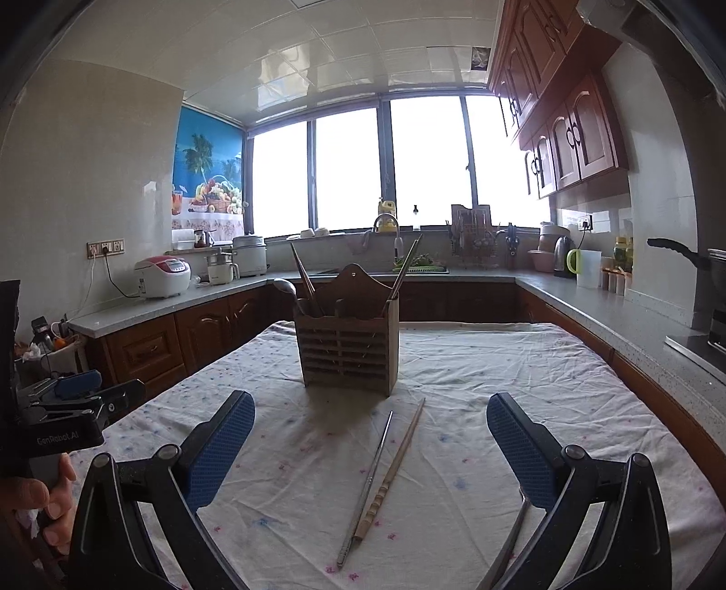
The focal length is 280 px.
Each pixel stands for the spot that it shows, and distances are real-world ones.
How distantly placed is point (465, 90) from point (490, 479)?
251.7 centimetres

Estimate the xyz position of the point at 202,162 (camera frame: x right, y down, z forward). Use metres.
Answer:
(-1.337, -1.200, 1.719)

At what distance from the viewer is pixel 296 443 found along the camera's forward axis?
291 millimetres

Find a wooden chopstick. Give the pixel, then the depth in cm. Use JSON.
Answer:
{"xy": [393, 472], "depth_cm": 24.2}

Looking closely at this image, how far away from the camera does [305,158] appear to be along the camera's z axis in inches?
85.19

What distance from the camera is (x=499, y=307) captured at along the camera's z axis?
4.327 ft

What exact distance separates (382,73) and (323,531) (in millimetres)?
2441

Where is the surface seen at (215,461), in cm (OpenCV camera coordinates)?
(-5.0, 4.9, 7.1)

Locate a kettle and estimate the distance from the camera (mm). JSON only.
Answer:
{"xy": [562, 257], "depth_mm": 1224}

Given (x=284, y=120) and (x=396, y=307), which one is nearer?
(x=396, y=307)

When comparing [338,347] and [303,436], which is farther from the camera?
[338,347]

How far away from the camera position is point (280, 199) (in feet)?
7.593

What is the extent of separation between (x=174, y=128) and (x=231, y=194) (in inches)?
35.87

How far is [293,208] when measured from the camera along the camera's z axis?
230.0cm

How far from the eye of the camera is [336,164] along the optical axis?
2.133m

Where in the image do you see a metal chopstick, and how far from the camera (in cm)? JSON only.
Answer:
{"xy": [368, 480], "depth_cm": 23.3}

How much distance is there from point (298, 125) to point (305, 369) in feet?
8.260

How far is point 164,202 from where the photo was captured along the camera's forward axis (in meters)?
1.352

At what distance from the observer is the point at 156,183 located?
1254 mm

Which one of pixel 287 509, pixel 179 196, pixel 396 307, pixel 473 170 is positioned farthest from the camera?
pixel 473 170
